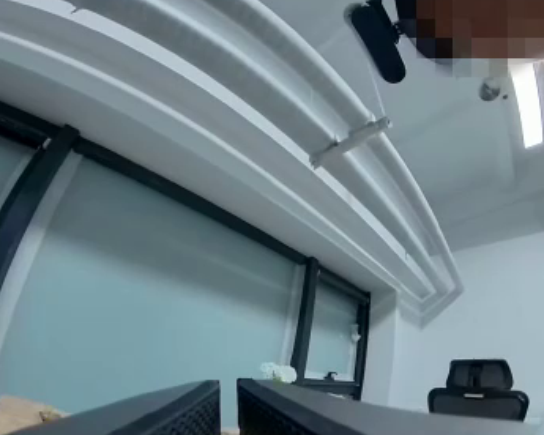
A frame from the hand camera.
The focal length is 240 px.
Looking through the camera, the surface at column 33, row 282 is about 611 millimetres away.
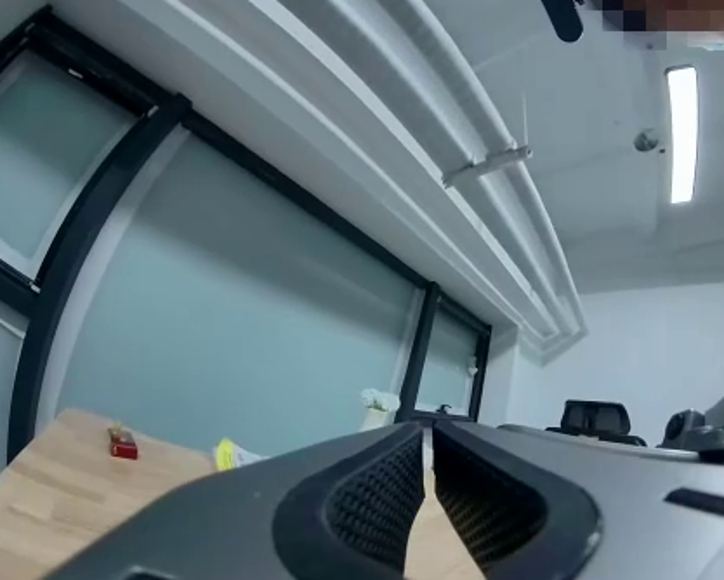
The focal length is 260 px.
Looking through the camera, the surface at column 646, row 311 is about 1749 millimetres away.
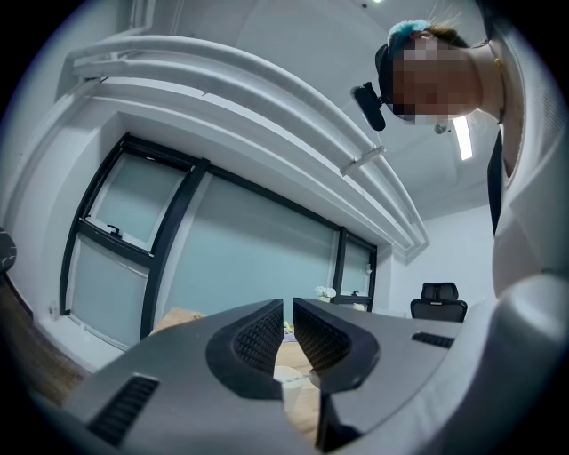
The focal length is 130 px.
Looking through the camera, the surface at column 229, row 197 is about 1078 millimetres away.
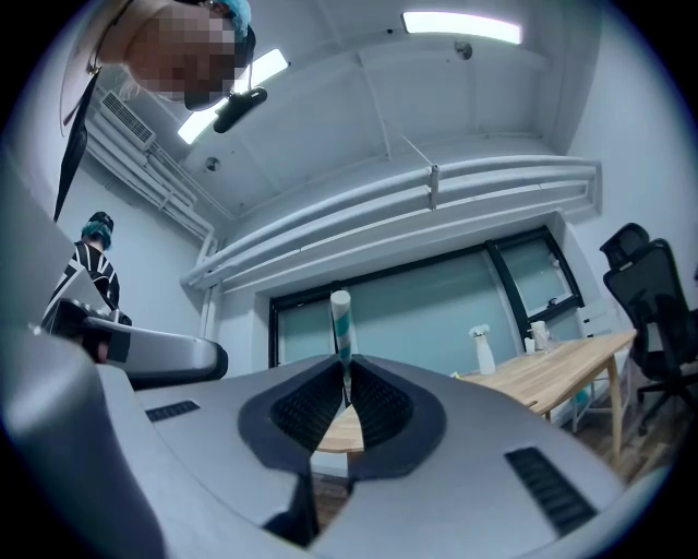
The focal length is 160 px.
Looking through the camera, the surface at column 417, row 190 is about 1118 millimetres away.
